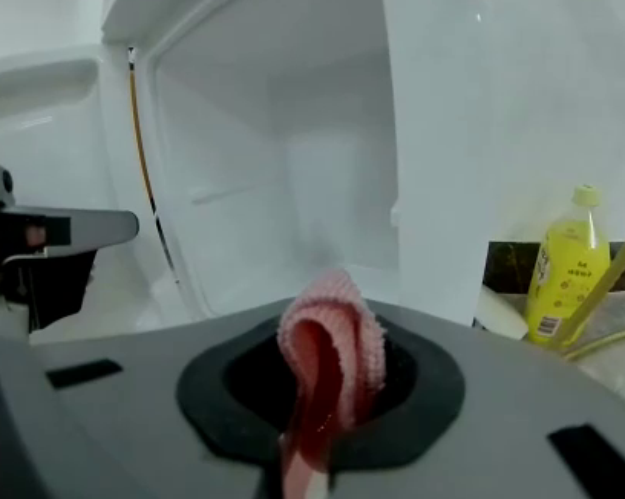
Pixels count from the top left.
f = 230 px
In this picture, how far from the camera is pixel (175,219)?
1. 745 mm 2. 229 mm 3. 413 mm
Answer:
2
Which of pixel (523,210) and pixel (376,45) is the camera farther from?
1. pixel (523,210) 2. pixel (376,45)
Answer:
1
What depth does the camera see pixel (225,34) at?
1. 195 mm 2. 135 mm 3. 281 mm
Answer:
2
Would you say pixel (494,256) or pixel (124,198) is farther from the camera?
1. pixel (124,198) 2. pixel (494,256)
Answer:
2
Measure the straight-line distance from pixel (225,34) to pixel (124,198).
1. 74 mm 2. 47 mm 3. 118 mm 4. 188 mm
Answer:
4
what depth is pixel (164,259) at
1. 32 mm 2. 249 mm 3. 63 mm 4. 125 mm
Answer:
2
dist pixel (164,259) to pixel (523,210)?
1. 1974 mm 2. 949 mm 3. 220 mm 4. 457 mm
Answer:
4
